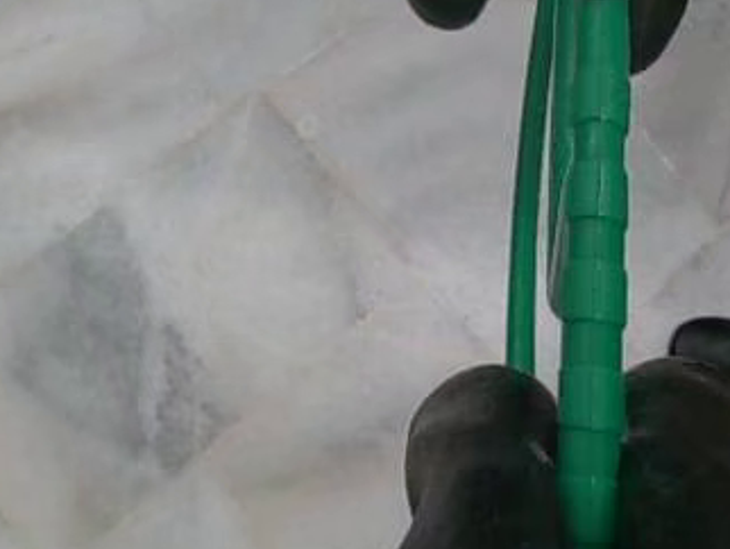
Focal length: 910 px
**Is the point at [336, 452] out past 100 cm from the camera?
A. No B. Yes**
A. No

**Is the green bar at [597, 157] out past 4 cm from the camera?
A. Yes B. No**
A. Yes

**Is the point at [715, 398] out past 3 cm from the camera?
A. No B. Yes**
B. Yes

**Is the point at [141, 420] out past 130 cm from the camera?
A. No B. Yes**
A. No

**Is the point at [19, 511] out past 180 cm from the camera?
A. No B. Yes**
A. No

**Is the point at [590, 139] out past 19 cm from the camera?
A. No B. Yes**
A. No

